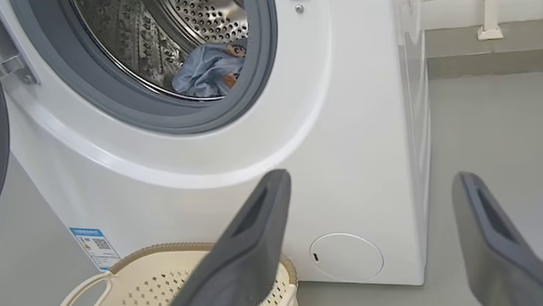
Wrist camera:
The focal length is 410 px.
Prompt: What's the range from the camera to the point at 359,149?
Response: 46.5 cm

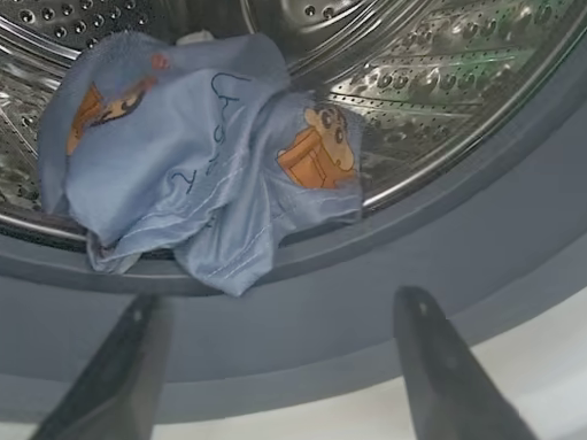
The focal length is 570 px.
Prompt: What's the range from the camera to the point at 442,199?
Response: 23.0 cm

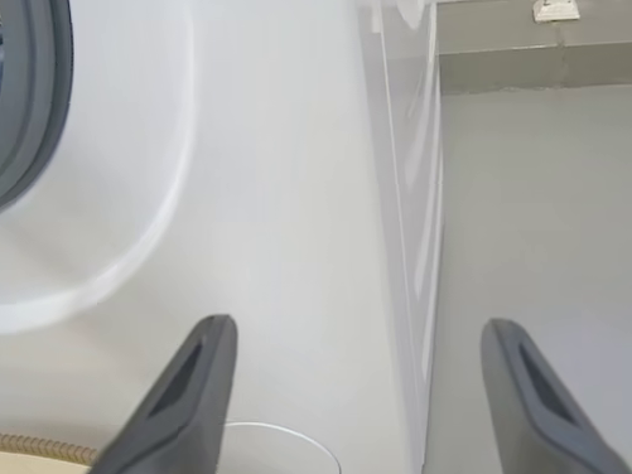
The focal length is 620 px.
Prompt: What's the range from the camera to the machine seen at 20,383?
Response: 44.3 cm

